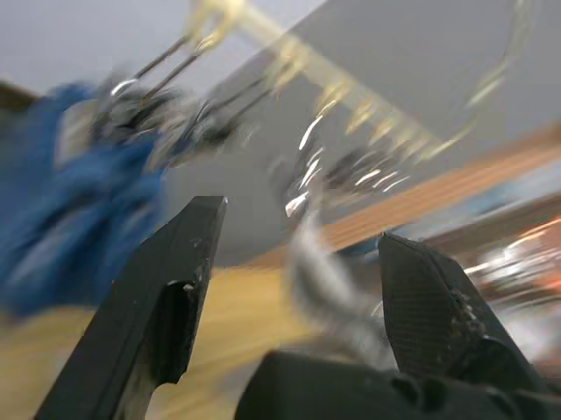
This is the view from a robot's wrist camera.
depth of the spot at (450, 281)
[centimetres] No need to be exact. Digits only. 8
Tell me the distance between the camera and the spot at (397, 238). [centimetres] No need to be exact. Digits only. 10
What is the direct line distance between the spot at (408, 336) and the spot at (397, 238)? [centimetres] No need to be exact. Digits only. 3
What's the as-the-crow-flies distance from the spot at (392, 341) to the spot at (428, 254)? [centimetres] No need to be exact. Digits only. 3
Estimate depth: the spot at (420, 326). [centimetres] No need to be exact. Digits only. 8
From the camera, how far is the spot at (408, 336)? [centimetres] No need to be exact. Digits only. 8
What's the camera's distance to the spot at (392, 341)? [centimetres] No need to be exact. Digits only. 9
